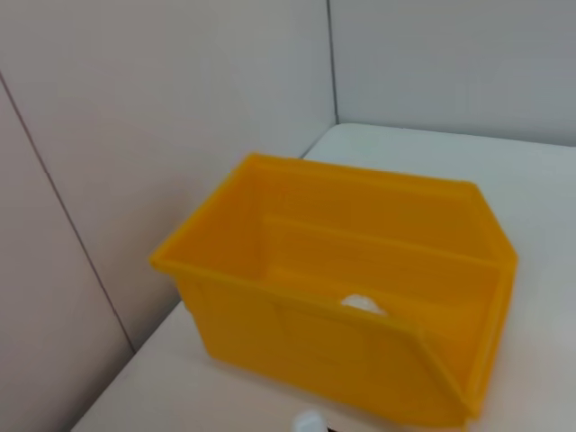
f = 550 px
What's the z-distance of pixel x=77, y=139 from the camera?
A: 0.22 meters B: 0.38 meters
B

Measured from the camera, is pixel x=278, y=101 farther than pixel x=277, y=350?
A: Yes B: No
A

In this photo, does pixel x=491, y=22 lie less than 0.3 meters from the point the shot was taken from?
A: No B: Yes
A

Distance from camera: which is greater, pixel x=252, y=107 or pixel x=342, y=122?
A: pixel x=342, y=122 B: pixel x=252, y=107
A

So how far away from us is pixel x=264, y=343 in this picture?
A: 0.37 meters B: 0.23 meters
A

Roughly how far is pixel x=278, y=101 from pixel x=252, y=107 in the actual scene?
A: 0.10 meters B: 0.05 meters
B

